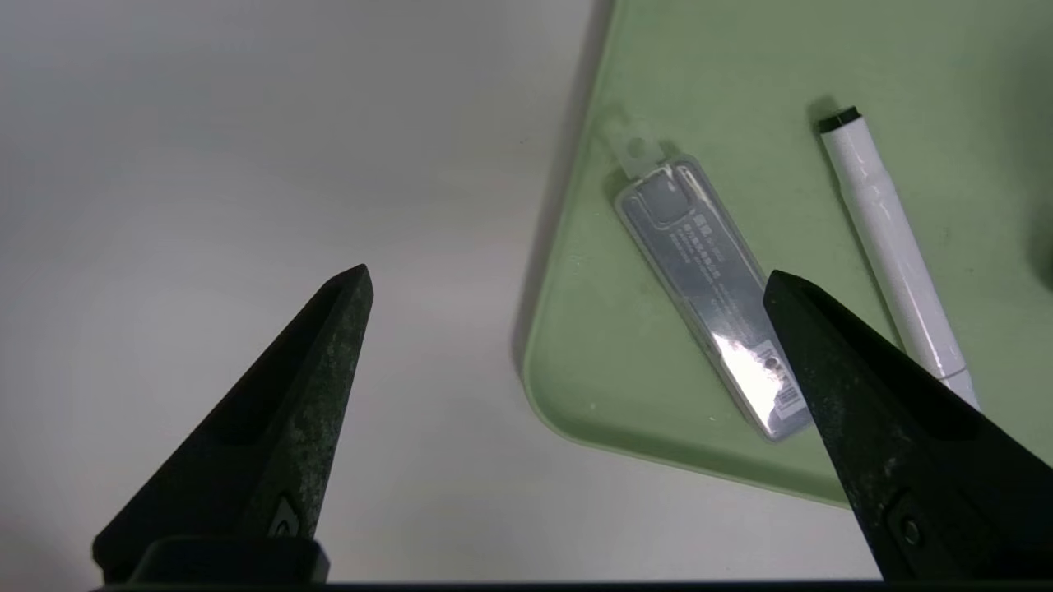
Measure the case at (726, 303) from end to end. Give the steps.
True size ≈ 13.1 cm
Endpoints: (643, 165), (803, 429)
Apparent size = √((803 - 643)² + (429 - 165)²) = 309 px
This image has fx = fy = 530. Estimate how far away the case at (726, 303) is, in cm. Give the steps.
Depth = focal length · true size / apparent size = 530 · 13.1 / 309 = 22.5 cm
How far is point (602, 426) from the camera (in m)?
0.242
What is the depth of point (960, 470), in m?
0.069
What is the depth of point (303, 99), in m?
0.221
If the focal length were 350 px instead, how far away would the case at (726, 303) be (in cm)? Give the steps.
Depth = focal length · true size / apparent size = 350 · 13.1 / 309 = 14.8 cm
